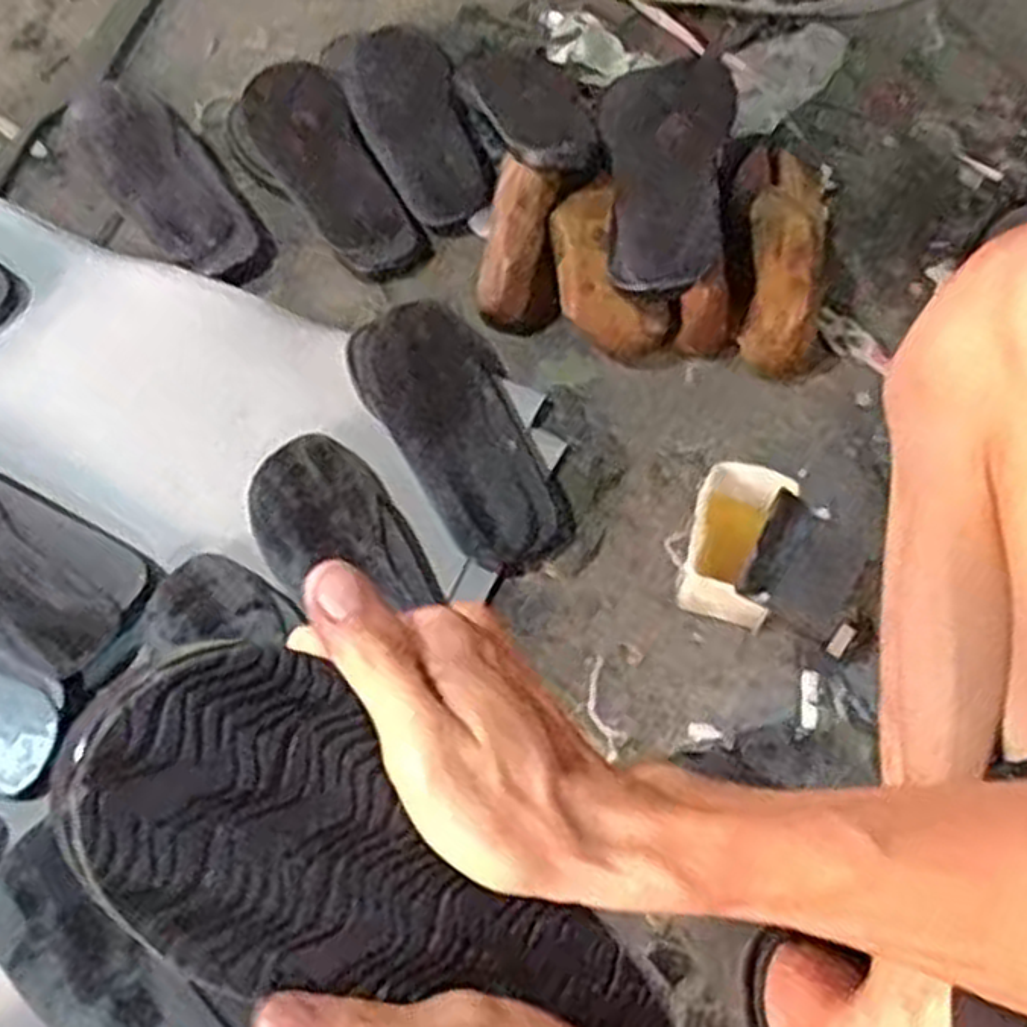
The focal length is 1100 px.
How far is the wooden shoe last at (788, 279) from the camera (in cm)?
89.9
